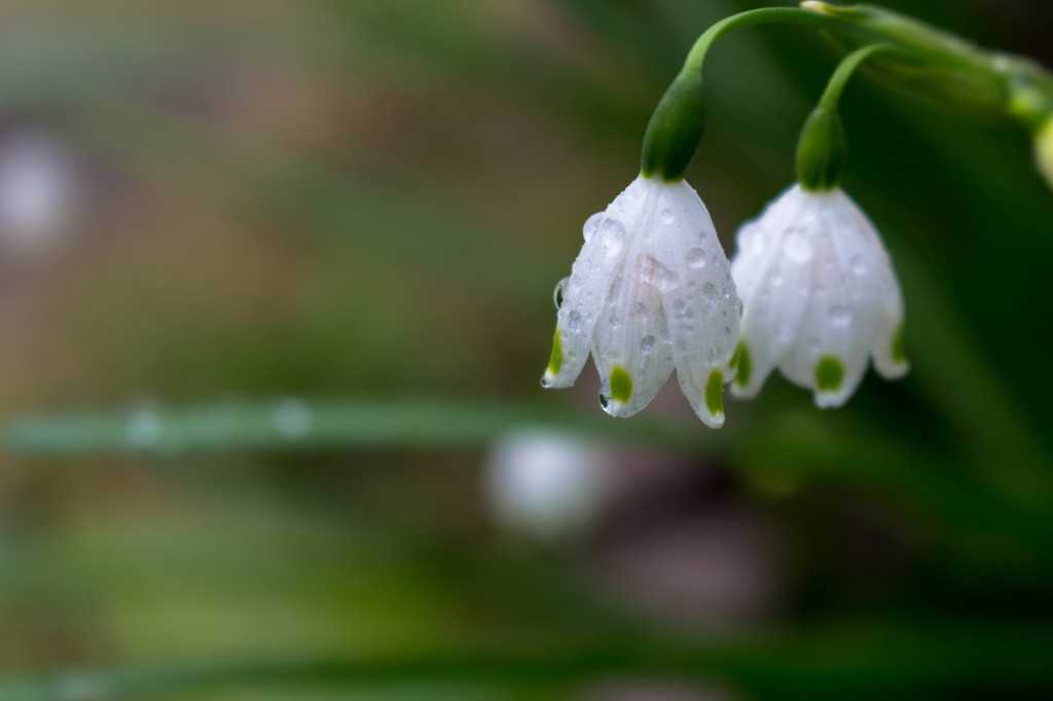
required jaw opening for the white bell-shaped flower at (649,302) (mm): 13
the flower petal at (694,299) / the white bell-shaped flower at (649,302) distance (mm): 3
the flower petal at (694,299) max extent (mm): 17
